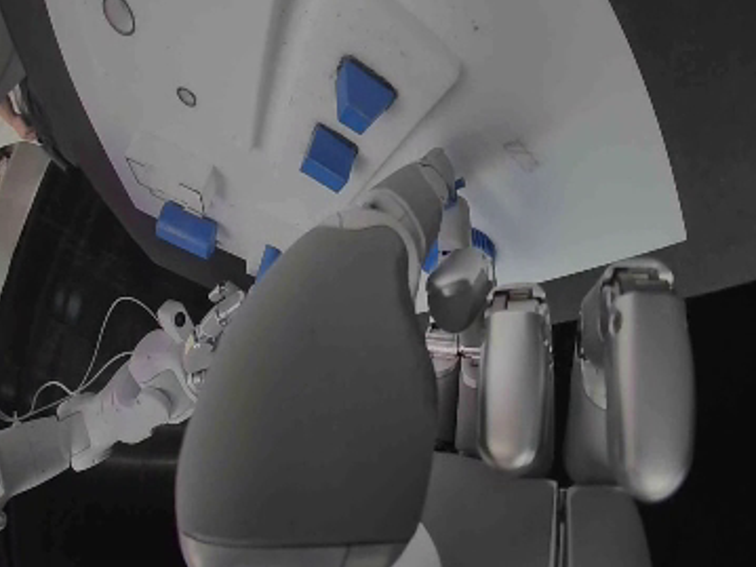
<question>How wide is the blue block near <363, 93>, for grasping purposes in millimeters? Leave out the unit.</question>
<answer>18</answer>
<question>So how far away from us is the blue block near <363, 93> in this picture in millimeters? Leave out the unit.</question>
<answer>92</answer>
